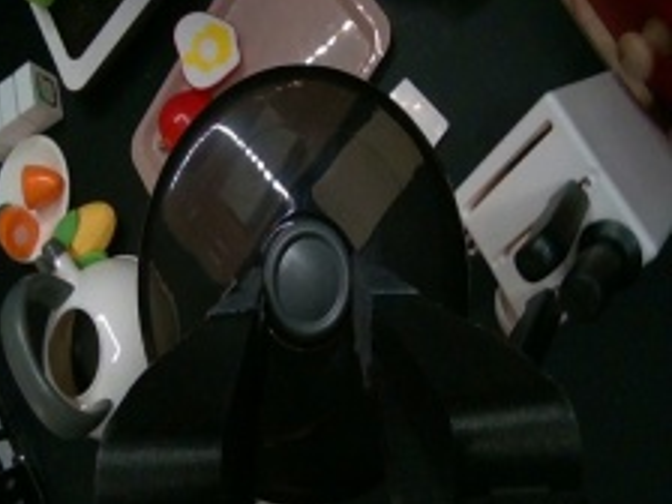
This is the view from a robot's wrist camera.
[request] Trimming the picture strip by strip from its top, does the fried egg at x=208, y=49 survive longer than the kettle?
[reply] No
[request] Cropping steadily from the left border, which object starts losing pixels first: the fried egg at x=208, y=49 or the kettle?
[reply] The kettle
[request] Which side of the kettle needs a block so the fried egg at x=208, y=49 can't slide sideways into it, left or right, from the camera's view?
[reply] Right
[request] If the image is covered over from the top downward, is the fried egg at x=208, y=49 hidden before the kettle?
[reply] Yes
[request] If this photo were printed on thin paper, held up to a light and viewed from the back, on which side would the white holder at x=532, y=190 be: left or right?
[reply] Left
